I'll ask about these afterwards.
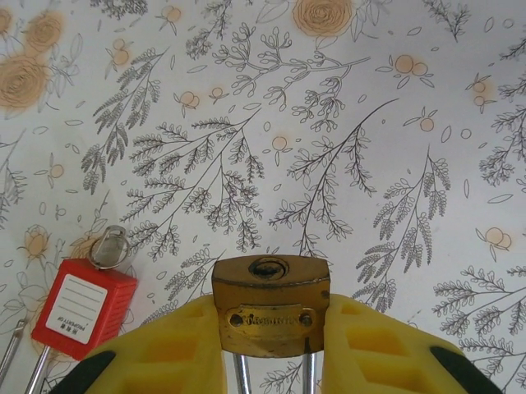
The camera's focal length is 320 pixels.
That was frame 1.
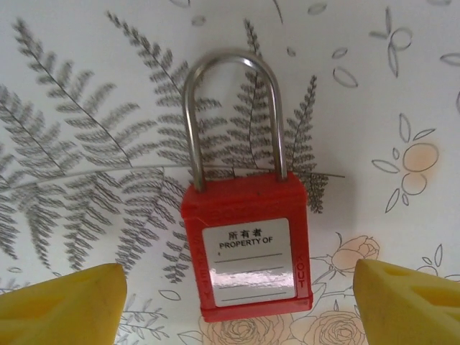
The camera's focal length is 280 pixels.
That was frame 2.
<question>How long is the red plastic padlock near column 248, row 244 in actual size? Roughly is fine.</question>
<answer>about 9 cm</answer>
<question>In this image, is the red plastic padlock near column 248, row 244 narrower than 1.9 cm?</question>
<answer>no</answer>
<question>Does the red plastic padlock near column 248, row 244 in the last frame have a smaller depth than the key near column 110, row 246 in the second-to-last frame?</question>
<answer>yes</answer>
